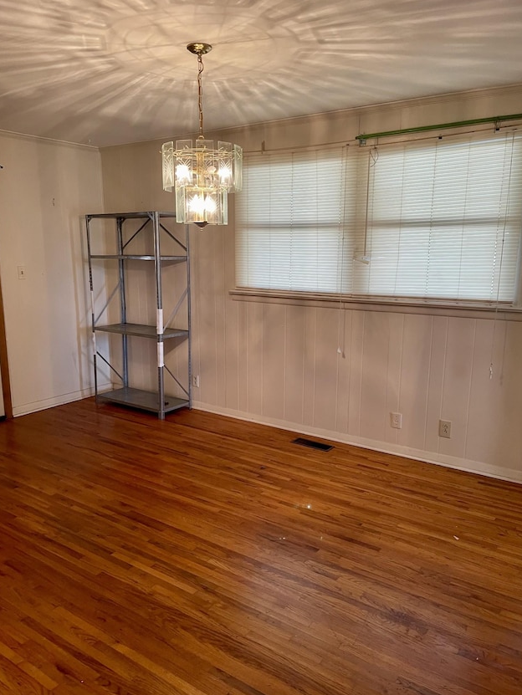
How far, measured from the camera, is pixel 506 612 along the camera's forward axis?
2055 millimetres

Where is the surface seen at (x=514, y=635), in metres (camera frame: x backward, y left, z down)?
(-1.94, -0.99, 1.12)

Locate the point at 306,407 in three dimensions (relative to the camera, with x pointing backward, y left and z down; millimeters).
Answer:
(-4044, -371, 490)

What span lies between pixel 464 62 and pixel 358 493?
2467 mm

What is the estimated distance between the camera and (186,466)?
11.4ft

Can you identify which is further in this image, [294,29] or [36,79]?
[36,79]

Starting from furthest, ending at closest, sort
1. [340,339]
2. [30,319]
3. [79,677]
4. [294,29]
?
[30,319] > [340,339] > [294,29] > [79,677]

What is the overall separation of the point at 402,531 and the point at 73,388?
139 inches

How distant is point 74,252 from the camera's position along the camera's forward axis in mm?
4816

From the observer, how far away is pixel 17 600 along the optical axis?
211 centimetres

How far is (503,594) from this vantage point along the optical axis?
216cm

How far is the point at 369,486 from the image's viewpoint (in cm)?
317

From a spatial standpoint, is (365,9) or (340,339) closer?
(365,9)

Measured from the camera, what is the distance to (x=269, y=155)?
389 centimetres

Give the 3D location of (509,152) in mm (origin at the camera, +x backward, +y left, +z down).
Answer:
(-3000, -1498, -1173)

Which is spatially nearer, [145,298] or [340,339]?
[340,339]

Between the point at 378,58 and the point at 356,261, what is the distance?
1383mm

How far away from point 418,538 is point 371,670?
0.96 metres

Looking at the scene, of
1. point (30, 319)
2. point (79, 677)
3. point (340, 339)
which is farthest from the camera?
point (30, 319)

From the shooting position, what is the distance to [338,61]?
2.57 meters

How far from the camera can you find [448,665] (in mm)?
1788

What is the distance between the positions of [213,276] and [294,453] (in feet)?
5.58

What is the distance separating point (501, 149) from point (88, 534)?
3.25m
